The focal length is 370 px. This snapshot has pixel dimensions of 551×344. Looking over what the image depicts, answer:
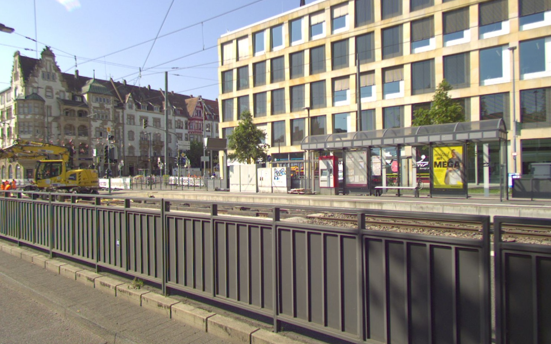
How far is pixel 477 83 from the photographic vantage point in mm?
31633

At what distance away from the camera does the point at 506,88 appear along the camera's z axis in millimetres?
30451

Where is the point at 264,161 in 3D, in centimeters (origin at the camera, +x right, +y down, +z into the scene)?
(-114, -110, 3854)

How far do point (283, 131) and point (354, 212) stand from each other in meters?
30.6

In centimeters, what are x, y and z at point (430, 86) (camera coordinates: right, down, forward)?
(1366, -733, 3400)

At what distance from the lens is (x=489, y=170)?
15296 millimetres

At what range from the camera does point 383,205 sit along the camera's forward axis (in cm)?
1343

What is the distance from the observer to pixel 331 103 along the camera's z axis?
131 feet

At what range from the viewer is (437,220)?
11525 millimetres

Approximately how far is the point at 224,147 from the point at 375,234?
16.9 metres

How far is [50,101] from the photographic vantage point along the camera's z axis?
69.2 meters

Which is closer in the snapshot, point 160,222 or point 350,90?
point 160,222

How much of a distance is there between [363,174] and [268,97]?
92.8ft

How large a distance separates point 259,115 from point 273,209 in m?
32.0

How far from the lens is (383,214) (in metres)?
13.4

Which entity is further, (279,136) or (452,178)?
(279,136)

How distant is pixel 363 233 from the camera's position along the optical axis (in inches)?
374

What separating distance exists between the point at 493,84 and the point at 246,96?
26.9 metres

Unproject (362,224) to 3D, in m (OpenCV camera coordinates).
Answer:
(2.60, 1.51, 11.38)

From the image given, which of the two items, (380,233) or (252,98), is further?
(252,98)

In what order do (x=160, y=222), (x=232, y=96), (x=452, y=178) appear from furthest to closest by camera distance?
(x=232, y=96), (x=452, y=178), (x=160, y=222)

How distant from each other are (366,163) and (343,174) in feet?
4.01

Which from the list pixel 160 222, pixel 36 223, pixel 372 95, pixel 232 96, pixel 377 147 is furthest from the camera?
pixel 232 96
